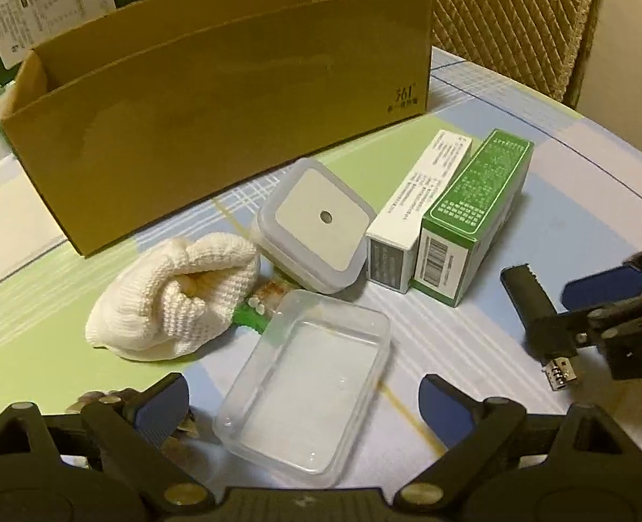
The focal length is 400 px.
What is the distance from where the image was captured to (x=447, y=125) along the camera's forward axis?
1.161ft

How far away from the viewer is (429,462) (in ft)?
0.549

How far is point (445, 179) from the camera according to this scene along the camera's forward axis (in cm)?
24.0

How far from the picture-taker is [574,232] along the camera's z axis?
0.257 metres

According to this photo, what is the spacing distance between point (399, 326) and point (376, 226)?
56mm

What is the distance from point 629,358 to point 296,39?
0.859ft

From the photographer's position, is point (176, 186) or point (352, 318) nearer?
point (352, 318)

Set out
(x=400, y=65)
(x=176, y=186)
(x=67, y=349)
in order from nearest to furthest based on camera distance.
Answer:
(x=67, y=349)
(x=176, y=186)
(x=400, y=65)

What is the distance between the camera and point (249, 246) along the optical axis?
209 millimetres

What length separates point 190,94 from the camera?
234 millimetres

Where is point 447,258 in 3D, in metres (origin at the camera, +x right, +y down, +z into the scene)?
(0.065, -0.002, 0.200)

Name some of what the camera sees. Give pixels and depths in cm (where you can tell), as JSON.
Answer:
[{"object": "white carton", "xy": [418, 208]}, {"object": "green carton", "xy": [477, 208], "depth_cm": 19.5}, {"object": "square lidded tub", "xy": [315, 219], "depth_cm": 21.9}, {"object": "open cardboard box", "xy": [218, 89], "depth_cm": 24.2}, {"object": "clear plastic tray", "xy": [310, 397]}, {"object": "white knit cloth", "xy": [175, 300], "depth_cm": 18.3}]

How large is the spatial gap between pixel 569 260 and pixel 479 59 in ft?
2.578

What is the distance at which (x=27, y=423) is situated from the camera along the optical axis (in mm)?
69

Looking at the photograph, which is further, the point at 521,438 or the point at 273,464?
the point at 273,464

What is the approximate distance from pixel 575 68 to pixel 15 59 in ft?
3.250

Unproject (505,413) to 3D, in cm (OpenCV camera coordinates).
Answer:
(4.6, 3.7, 8.8)

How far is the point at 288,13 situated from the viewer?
0.228 m
